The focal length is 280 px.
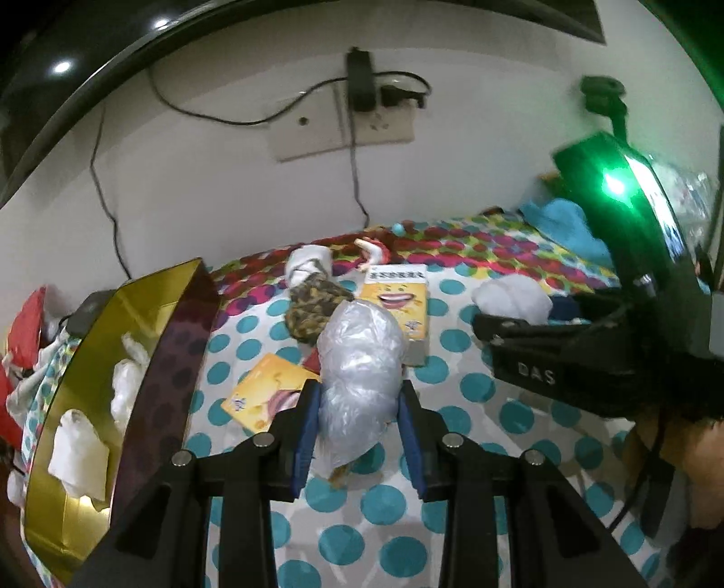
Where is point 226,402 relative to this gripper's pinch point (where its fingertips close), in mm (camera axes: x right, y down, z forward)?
(-82, 21, 23)

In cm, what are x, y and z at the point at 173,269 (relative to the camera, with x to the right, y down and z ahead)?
(-20.9, -4.9, 26.4)

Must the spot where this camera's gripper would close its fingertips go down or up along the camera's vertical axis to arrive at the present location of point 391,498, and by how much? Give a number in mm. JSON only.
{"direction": "down", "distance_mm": 66}

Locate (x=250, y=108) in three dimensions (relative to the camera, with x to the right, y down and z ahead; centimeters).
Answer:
(-12.4, -23.7, 24.0)

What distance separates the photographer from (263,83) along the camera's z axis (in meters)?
0.22

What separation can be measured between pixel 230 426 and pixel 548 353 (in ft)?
0.64

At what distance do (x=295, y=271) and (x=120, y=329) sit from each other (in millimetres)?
249

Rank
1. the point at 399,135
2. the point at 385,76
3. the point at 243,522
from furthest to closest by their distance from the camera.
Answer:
the point at 399,135, the point at 385,76, the point at 243,522

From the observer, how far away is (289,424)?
80 mm

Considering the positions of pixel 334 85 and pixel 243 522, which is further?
pixel 334 85

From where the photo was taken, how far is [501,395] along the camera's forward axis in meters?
0.16

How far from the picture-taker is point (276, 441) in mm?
72

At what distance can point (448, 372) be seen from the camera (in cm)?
18.2

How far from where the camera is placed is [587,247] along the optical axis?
0.801 feet

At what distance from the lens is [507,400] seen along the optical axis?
0.16 metres

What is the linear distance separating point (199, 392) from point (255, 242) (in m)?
0.23

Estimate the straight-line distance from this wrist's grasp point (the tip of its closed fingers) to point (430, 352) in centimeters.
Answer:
8.6

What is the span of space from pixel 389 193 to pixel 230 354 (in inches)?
10.58

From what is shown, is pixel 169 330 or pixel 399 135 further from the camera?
pixel 399 135

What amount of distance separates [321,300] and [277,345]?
2.63 inches

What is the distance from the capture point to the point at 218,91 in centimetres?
21.7

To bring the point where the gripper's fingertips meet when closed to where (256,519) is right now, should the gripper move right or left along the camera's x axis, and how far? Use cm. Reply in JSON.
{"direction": "left", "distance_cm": 2.1}

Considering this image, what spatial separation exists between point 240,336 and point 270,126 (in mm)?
238

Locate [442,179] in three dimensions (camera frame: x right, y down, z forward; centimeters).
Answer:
(11.2, -17.6, 32.7)

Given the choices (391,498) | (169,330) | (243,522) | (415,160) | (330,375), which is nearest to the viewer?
(243,522)

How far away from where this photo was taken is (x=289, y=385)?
15.8cm
